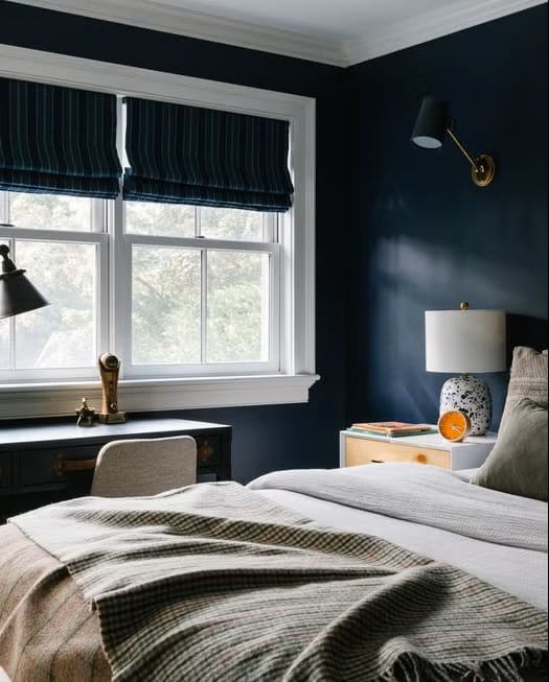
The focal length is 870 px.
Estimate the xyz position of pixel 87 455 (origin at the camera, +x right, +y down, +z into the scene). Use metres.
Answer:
(-0.71, 0.44, 3.32)

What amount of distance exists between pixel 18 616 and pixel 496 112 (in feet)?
9.03

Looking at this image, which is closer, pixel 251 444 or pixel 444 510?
pixel 444 510

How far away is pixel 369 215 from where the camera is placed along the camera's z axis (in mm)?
4758

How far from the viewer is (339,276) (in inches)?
192

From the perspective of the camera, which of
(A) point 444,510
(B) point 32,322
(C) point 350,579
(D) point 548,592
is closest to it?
(D) point 548,592

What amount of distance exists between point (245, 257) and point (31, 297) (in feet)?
4.58

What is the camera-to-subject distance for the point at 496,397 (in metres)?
4.04

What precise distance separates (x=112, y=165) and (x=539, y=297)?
12.2 ft

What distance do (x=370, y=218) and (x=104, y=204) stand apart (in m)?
1.47

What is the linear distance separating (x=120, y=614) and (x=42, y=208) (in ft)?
8.97

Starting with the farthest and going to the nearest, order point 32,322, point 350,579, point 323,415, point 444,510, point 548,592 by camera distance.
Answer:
1. point 323,415
2. point 32,322
3. point 444,510
4. point 350,579
5. point 548,592

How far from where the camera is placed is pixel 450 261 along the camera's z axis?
4.23 meters

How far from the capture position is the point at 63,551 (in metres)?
1.97

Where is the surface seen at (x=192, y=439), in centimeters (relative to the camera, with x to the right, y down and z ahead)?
(-30, 37, 325)

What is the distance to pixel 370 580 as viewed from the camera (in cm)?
163

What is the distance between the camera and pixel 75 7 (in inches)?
154

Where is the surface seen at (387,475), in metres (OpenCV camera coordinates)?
(0.36, 0.43, 2.81)

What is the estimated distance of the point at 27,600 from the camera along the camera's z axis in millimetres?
1861

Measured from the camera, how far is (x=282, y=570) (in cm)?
166

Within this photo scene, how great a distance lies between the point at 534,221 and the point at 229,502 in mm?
1955

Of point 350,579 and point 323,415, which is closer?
point 350,579

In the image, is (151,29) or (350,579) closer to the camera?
(350,579)
